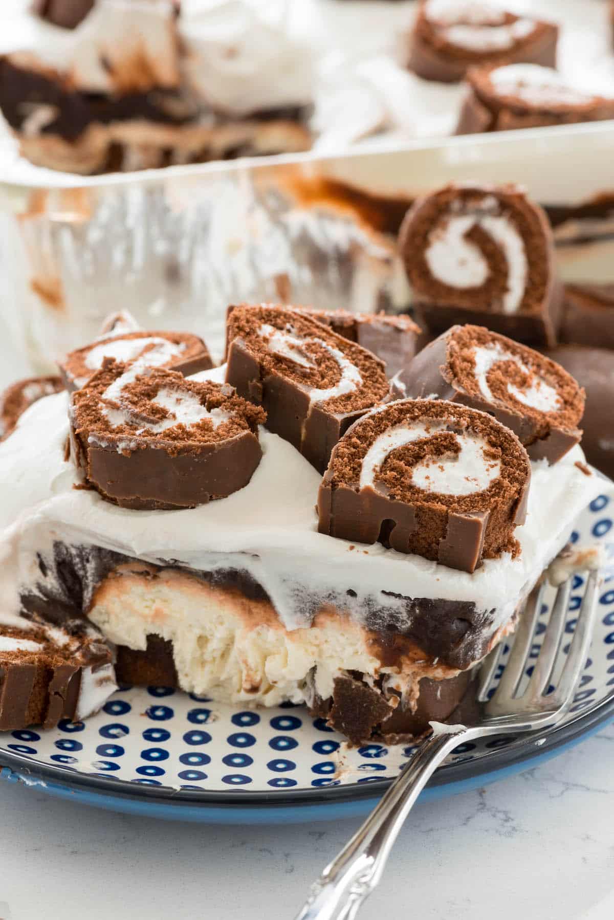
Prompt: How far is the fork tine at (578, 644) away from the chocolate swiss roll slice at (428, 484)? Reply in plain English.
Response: Looks like 5.4 centimetres.

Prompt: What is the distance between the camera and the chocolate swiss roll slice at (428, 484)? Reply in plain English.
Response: Roughly 31.7 centimetres.

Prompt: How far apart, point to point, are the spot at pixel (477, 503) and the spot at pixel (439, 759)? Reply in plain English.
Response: That's roughly 4.9 centimetres.

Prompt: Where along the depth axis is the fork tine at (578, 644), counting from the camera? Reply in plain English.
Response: I'd say 34.2 centimetres.

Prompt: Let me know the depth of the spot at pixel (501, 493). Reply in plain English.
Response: I'd say 31.4 centimetres.

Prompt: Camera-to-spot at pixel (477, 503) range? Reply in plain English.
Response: That's 31.2 centimetres.

